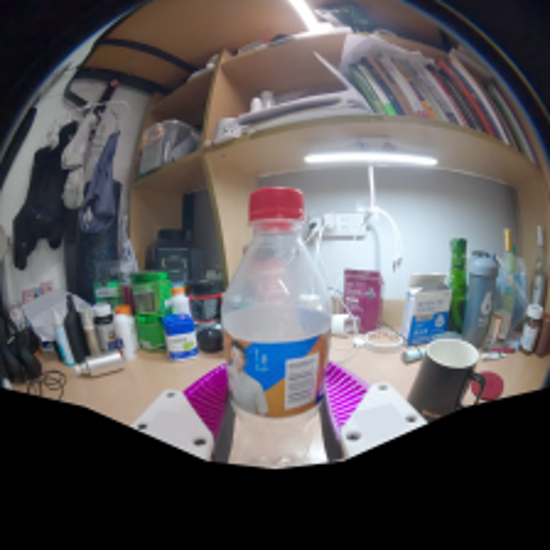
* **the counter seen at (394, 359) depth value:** 365 mm
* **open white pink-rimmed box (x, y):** no open white pink-rimmed box visible
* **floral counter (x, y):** not in view
